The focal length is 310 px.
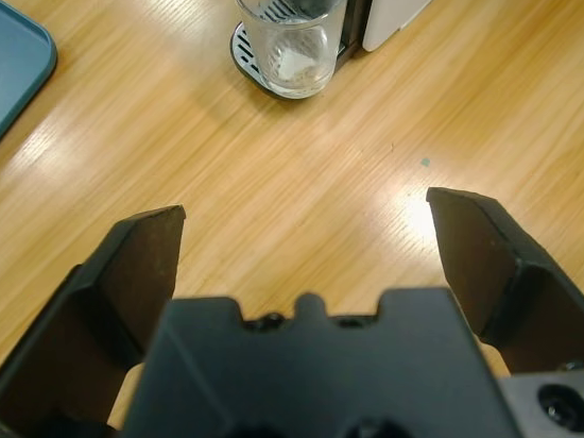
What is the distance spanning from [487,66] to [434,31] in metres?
0.059

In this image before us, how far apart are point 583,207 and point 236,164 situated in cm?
30.9

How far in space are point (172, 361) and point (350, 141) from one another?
0.263 metres

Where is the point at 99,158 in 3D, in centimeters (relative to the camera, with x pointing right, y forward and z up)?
(-17.4, 29.1, 5.4)

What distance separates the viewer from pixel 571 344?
62 mm

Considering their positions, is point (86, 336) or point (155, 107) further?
point (155, 107)

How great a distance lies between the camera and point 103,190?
0.938 ft

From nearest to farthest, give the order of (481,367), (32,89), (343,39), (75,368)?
(481,367) < (75,368) < (343,39) < (32,89)

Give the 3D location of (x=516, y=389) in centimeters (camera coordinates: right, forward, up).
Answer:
(3.4, 4.6, -2.6)

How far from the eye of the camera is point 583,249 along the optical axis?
26.1 centimetres

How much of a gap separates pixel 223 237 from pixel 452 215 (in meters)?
0.207

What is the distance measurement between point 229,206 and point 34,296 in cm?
18.3

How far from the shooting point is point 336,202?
27.6cm

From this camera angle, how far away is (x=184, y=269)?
27.2cm

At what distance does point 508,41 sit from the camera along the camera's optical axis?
0.967 ft

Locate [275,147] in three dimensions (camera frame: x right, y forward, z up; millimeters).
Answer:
(-15, 287, 64)

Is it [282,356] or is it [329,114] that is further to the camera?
[329,114]

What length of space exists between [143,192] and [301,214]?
0.461 feet

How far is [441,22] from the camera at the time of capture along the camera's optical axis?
0.300 m

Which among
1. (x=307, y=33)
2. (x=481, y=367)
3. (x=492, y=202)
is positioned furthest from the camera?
(x=307, y=33)

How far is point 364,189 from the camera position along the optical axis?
27.7cm

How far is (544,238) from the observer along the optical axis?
264 millimetres

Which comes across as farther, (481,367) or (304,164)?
(304,164)
